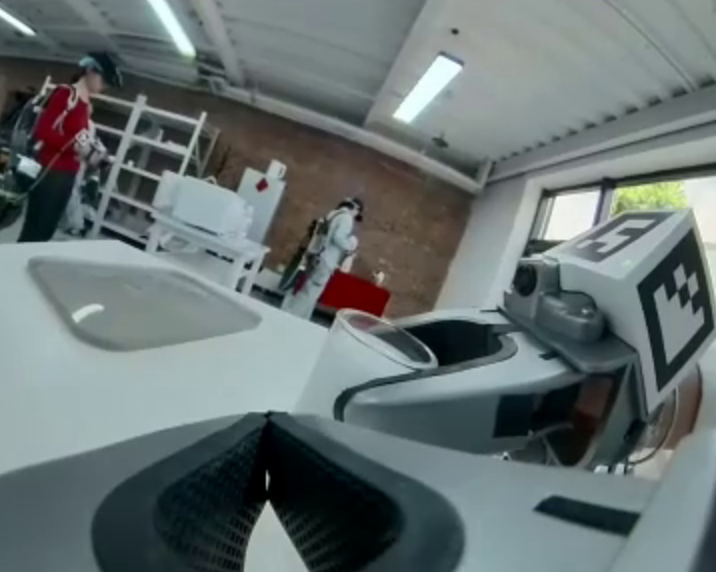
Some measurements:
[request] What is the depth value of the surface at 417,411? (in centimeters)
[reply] 11.5cm
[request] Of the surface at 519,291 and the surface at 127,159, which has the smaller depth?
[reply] The surface at 519,291
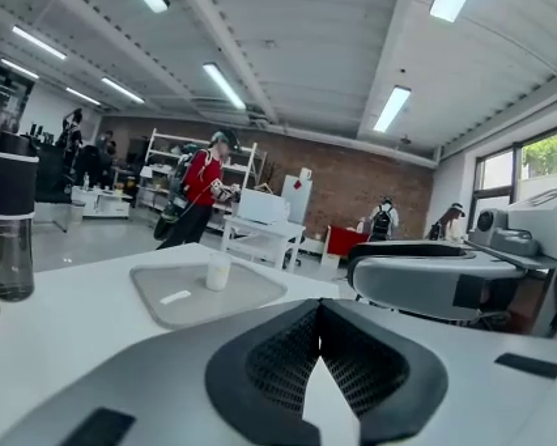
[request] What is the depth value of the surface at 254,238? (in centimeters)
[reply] 204.4cm
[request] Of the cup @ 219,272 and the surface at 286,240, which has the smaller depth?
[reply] The cup @ 219,272
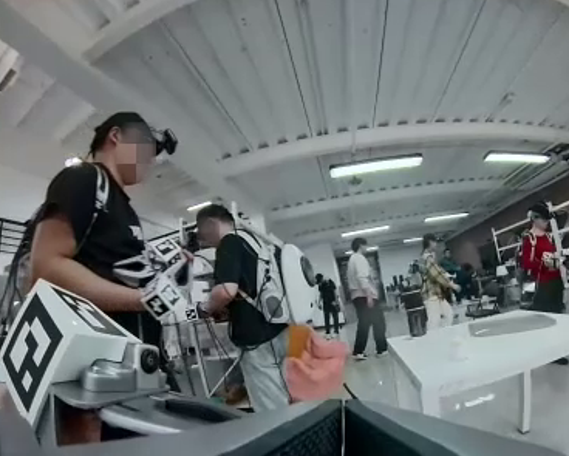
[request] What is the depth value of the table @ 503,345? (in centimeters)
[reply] 48.9cm
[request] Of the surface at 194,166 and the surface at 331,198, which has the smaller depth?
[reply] The surface at 194,166
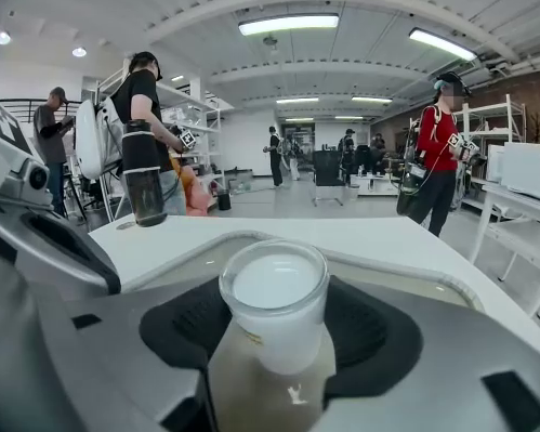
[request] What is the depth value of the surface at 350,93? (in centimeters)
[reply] 397.4cm
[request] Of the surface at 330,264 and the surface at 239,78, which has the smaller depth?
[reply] The surface at 330,264
